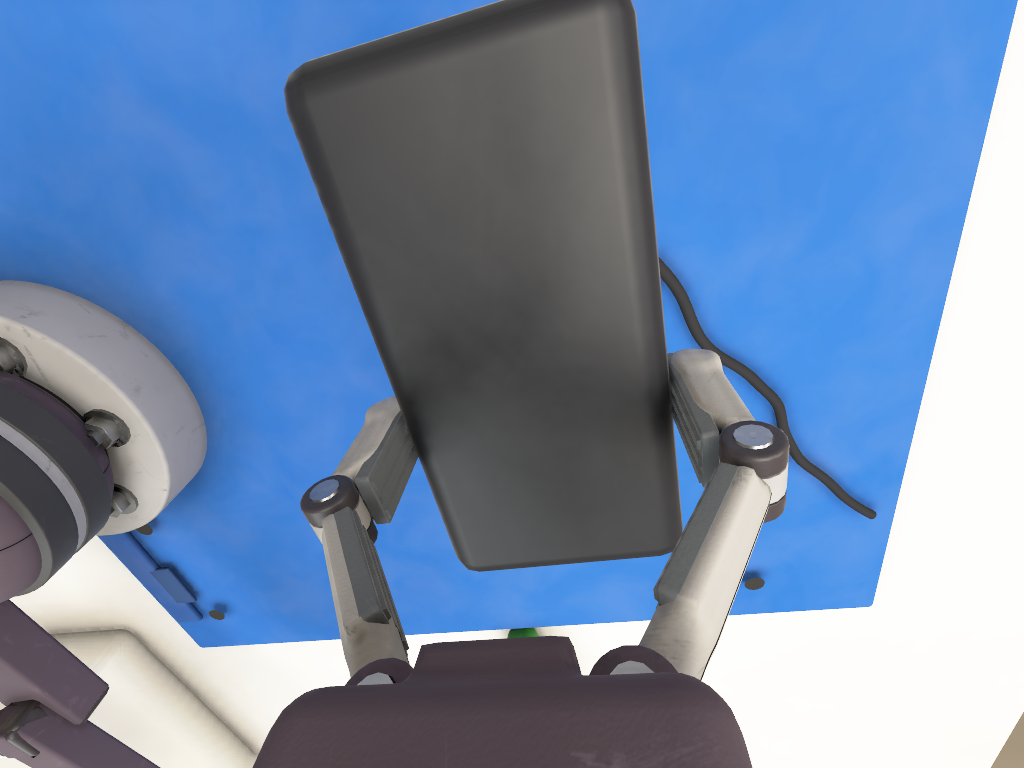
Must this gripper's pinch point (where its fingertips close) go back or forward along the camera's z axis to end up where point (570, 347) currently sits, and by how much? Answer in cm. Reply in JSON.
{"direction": "back", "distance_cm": 1.9}

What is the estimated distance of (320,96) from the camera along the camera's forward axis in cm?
9.1

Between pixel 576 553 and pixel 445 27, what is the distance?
0.129 metres

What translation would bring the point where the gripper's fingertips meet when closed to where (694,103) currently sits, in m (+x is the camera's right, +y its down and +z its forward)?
(0.073, -0.130, 0.080)

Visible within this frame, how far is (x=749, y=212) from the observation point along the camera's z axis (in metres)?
0.230

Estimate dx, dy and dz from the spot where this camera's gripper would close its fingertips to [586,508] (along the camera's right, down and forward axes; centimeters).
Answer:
(1.4, 2.6, 0.2)

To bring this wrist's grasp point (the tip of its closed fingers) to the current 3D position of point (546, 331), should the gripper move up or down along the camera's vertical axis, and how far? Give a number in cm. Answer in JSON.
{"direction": "up", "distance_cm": 2.0}

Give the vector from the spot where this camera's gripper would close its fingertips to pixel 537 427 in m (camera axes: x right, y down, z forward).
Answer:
(0.000, 0.003, -0.009)

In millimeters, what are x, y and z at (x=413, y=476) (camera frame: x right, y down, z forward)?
(-68, 64, 334)

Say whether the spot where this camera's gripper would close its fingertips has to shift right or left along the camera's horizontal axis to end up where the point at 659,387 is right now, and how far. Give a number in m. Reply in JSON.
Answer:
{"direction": "right", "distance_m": 0.029}

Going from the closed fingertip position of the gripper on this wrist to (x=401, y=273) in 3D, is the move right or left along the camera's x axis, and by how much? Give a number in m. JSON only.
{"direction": "left", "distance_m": 0.030}

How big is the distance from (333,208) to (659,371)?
8.0cm

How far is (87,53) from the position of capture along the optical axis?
0.216 metres

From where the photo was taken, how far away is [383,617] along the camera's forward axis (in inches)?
3.12

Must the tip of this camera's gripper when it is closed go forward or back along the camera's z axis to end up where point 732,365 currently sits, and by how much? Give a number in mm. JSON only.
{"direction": "forward", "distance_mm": 136}

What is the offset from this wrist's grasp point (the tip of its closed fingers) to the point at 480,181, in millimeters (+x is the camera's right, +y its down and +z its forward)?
(-13, -48, -34)

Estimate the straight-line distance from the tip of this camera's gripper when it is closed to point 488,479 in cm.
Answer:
2.2

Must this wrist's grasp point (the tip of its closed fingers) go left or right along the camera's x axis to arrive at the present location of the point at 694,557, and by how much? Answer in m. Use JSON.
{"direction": "right", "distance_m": 0.021}

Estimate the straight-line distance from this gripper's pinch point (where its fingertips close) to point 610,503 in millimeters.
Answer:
31

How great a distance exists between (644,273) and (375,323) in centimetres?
6.1
